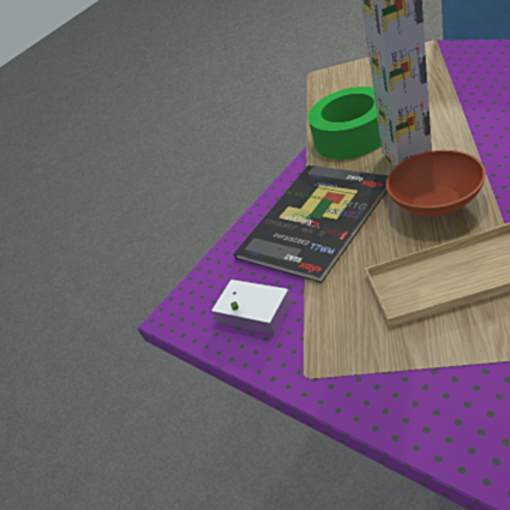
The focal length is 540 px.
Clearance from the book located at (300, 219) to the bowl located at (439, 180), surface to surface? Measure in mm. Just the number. 24
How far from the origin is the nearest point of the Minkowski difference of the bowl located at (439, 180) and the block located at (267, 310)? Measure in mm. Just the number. 164
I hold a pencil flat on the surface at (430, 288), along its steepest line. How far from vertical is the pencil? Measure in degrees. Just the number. 90
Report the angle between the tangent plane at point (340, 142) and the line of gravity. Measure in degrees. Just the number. 0
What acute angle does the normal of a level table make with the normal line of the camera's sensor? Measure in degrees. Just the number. 50
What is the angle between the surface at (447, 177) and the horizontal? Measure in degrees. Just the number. 42
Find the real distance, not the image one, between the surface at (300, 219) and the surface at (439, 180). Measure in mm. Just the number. 176
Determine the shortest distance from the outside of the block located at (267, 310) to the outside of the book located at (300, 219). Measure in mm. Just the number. 36
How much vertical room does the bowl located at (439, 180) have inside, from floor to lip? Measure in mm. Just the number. 34
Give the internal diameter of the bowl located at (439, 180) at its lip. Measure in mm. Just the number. 103
